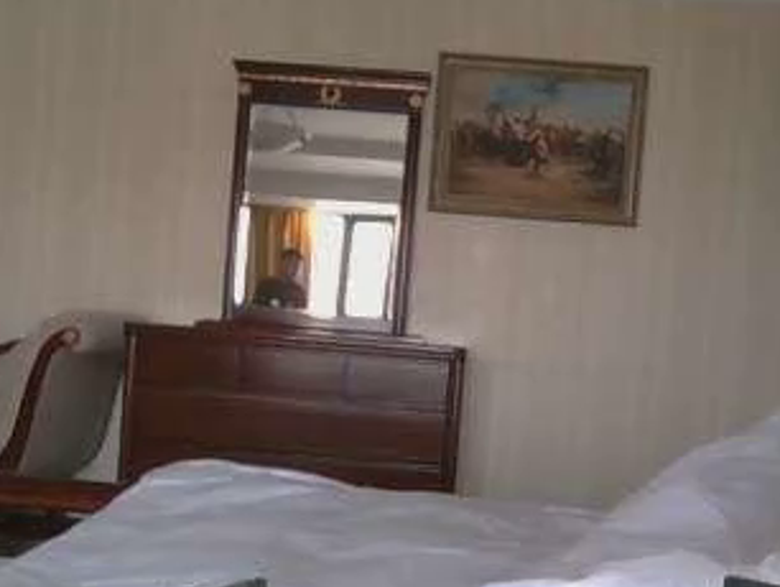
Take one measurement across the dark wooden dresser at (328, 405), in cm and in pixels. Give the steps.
True span ≈ 110.5 cm
Edges: (122, 398), (461, 411)
Apparent span = √((461 − 122)² + (411 − 398)²) = 339 px
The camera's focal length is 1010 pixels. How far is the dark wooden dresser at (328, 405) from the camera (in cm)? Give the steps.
Depth = focal length × true span ÷ apparent span = 1010 × 110.5 ÷ 339 = 329.2 cm
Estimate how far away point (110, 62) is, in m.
3.662
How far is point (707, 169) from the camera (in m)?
3.648
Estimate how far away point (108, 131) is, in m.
3.669
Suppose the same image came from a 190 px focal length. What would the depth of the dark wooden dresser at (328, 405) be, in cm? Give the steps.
Depth = focal length × true span ÷ apparent span = 190 × 110.5 ÷ 339 = 61.9 cm
